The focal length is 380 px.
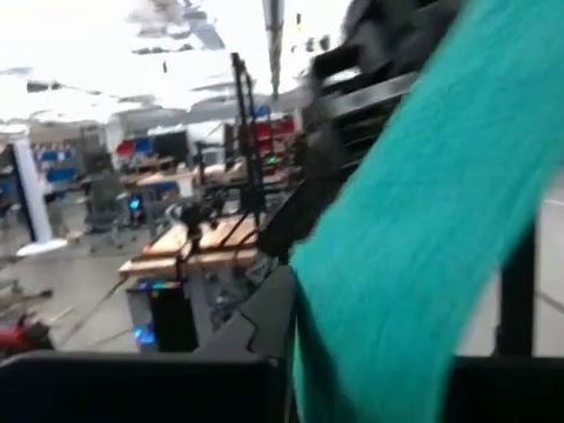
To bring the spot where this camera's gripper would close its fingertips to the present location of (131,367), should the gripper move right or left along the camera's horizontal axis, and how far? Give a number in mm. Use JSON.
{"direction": "left", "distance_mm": 18}

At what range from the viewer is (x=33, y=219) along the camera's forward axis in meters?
2.990

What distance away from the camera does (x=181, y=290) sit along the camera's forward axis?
2155mm

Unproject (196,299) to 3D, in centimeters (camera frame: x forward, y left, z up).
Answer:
(214.4, 48.8, -50.0)

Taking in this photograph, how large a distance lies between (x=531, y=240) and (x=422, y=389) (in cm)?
54.5

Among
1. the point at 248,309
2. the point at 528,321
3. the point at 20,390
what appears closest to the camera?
the point at 20,390

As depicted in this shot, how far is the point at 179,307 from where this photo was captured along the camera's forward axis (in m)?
2.196

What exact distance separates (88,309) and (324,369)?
3656mm

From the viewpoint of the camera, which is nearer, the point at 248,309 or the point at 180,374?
the point at 180,374

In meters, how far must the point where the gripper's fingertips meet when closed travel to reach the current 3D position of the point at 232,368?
0.076

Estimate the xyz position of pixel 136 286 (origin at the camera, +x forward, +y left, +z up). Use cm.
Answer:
(223.2, 87.2, -44.8)

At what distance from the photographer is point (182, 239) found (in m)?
2.303

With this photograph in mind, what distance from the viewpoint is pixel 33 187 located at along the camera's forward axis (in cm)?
295.7

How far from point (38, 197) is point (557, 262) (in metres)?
4.272

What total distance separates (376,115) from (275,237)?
0.745ft

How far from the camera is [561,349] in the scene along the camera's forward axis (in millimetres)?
2218

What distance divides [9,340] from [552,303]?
11.506 ft

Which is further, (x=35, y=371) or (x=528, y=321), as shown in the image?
(x=528, y=321)

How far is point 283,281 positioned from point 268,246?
12.46 inches

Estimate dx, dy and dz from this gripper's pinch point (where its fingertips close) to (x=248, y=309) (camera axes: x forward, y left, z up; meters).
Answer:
(-0.036, 0.011, 0.001)

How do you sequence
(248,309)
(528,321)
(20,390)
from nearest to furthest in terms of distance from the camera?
(20,390), (248,309), (528,321)

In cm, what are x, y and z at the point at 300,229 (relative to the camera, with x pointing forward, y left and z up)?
(37.0, -1.7, -1.8)

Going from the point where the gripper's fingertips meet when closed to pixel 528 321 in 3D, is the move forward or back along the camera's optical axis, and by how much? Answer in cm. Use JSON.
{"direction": "forward", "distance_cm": 41.2}

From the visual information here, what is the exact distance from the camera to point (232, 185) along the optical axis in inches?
122.48

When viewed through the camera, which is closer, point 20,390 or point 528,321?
point 20,390

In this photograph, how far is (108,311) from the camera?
3125 mm

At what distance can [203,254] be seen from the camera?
2.058 m
